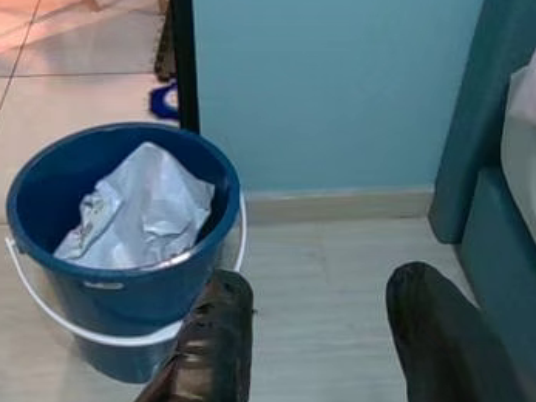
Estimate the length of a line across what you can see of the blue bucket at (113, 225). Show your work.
Physical size ≈ 31.2 cm
Edge pixels: (60, 322), (167, 127)
Size in the image = √((167 − 60)² + (322 − 127)²) = 222 px
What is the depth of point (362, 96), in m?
1.00
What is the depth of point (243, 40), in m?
0.93
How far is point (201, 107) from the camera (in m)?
1.02
